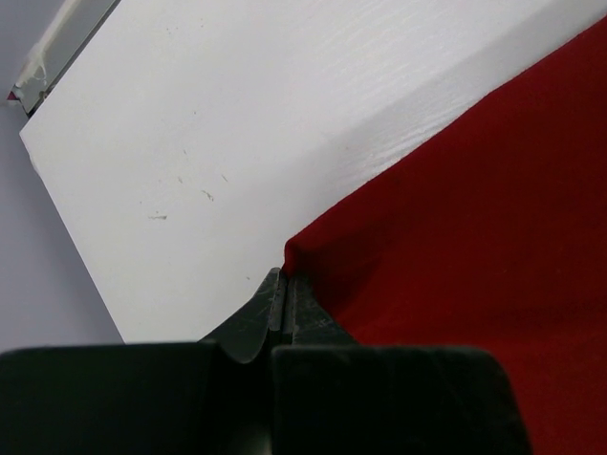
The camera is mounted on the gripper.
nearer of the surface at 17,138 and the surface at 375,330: the surface at 375,330
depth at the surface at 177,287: 29.1 centimetres
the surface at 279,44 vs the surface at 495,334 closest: the surface at 495,334
